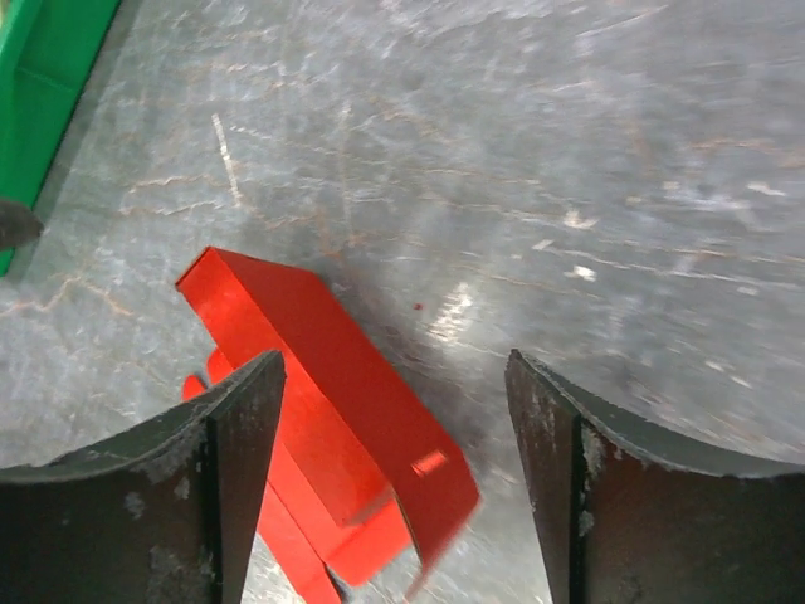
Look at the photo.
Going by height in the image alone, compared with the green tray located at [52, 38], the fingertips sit lower.
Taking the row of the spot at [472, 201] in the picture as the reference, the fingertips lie below it.
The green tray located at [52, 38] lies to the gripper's left.
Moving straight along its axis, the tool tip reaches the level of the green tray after 28.8 cm.
